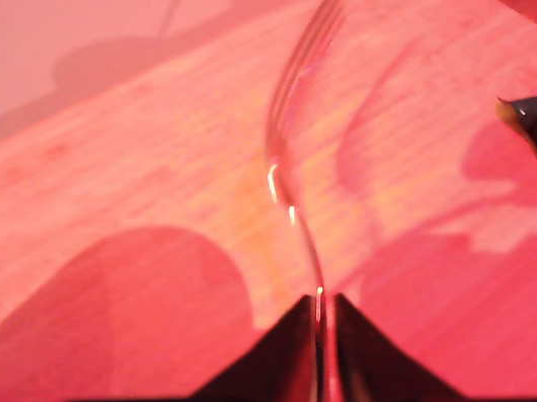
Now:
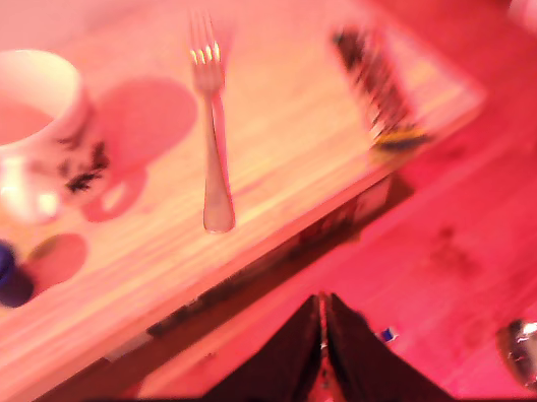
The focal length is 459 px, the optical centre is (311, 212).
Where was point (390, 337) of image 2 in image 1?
out of view
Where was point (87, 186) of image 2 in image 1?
out of view
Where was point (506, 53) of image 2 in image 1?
out of view
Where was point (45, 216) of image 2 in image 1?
out of view
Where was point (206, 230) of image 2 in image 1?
out of view
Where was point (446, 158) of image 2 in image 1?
out of view
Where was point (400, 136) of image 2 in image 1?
out of view
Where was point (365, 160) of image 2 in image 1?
out of view
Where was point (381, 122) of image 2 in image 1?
out of view
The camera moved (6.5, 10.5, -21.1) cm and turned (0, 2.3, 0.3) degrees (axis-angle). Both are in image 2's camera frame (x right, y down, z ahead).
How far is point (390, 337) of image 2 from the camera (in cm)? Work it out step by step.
Same point in image 1: out of view, so can't triangulate
Estimated depth ~ 42.6 cm
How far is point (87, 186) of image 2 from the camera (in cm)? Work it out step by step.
Same point in image 1: out of view, so can't triangulate
Estimated depth ~ 32.2 cm
